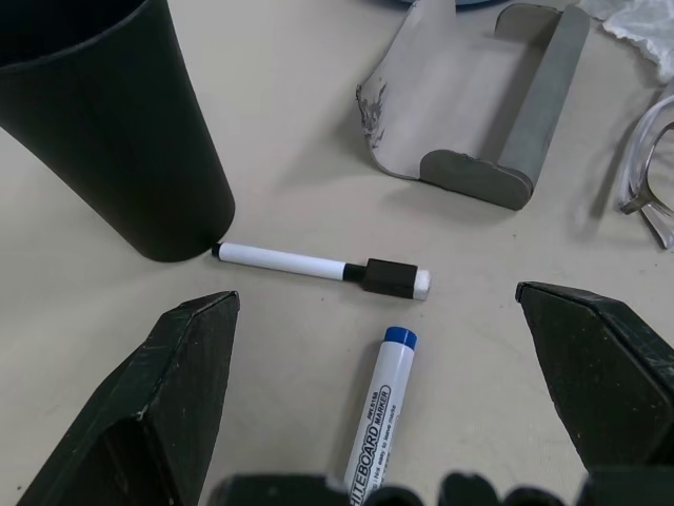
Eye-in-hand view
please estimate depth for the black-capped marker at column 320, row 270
19.1 centimeters
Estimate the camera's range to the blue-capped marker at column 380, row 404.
14.9 centimeters
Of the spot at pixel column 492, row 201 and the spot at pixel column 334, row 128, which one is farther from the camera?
The spot at pixel column 334, row 128
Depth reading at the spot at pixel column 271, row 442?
15.9 centimeters
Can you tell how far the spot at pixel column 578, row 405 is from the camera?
8.0 centimeters
